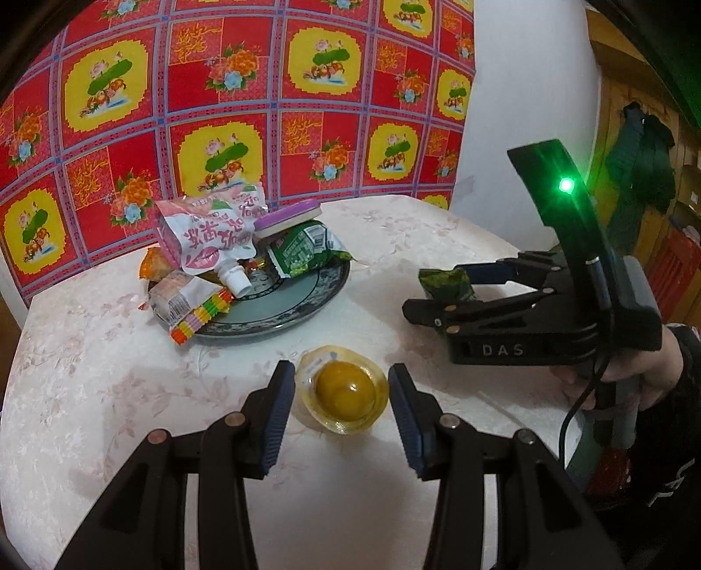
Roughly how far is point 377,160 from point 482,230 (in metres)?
0.217

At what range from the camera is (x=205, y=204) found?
0.619 feet

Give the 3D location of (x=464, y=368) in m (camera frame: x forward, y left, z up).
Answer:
(0.164, -0.085, -0.047)

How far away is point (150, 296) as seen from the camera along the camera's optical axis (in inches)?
5.70

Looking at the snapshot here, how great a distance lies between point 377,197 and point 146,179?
34.8 centimetres

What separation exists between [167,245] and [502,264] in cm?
26.2

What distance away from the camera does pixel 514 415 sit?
133mm

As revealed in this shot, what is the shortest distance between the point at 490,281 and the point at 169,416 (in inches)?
10.01

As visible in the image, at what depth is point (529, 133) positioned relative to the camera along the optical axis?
0.601m

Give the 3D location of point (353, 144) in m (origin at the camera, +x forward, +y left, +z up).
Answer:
(0.376, -0.023, 0.246)

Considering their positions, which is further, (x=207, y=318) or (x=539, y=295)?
(x=207, y=318)

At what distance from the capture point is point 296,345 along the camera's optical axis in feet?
0.571

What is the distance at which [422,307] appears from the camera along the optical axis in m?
0.175

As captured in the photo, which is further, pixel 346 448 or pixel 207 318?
pixel 207 318

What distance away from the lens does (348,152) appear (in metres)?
0.382

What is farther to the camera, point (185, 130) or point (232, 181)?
point (232, 181)

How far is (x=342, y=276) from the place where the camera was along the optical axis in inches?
8.22
